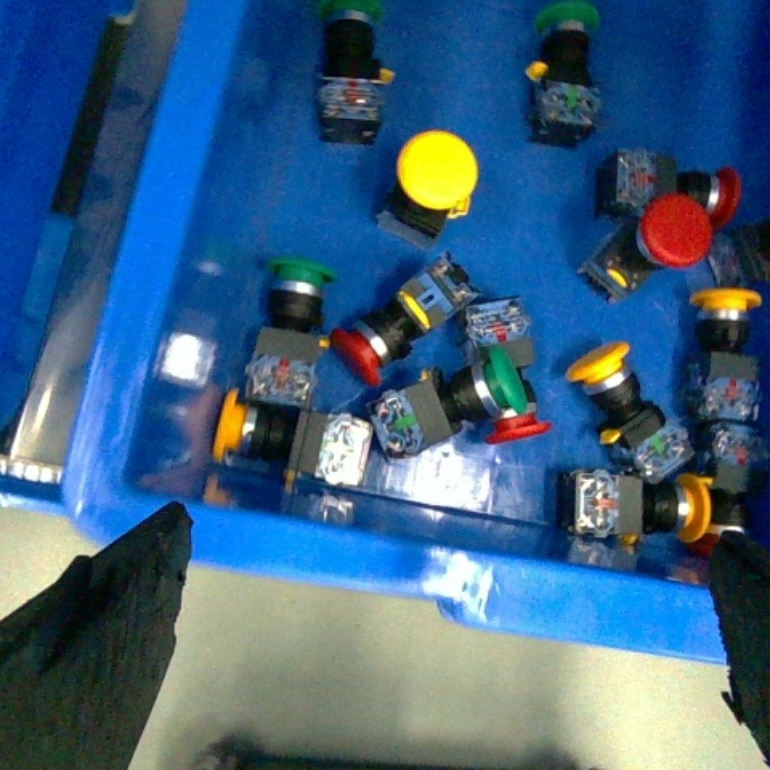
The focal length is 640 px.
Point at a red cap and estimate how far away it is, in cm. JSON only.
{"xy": [677, 233], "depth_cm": 31.7}
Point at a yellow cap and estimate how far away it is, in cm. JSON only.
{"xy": [438, 169], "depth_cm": 31.0}
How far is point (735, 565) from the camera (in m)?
0.09
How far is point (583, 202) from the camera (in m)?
0.37
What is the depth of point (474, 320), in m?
0.33
